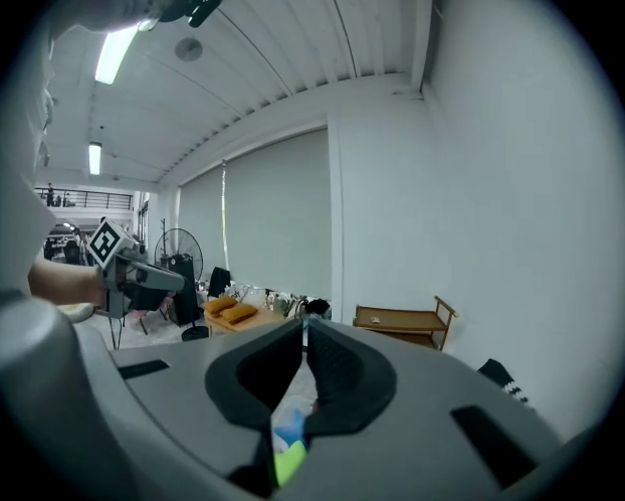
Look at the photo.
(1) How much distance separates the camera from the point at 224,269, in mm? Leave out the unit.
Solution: 2249
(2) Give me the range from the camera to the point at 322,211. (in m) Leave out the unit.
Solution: 1.571
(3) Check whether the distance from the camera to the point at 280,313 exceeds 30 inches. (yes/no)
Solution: Yes.
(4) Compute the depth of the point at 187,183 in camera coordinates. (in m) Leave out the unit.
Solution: 2.687
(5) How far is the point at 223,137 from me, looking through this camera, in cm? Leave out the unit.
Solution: 175.3
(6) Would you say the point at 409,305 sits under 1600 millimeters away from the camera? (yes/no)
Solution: Yes.
